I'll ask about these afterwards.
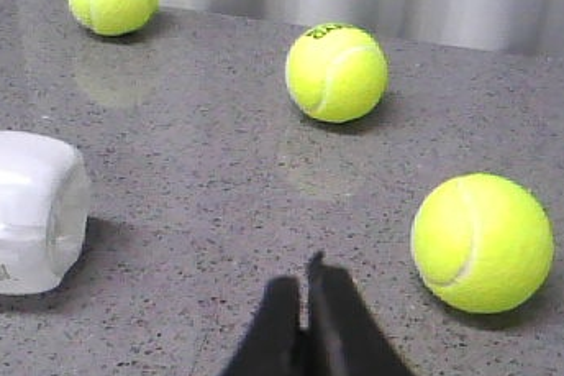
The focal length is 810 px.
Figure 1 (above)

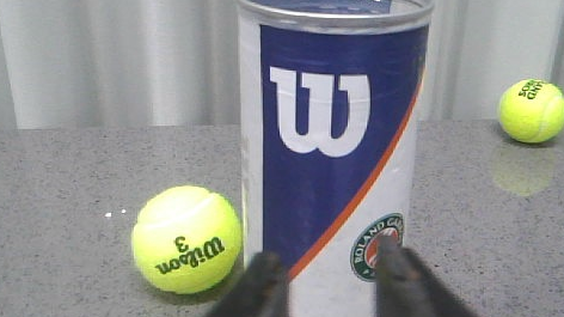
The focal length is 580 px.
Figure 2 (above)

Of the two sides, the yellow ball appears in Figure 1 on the right.
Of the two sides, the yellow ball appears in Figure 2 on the left.
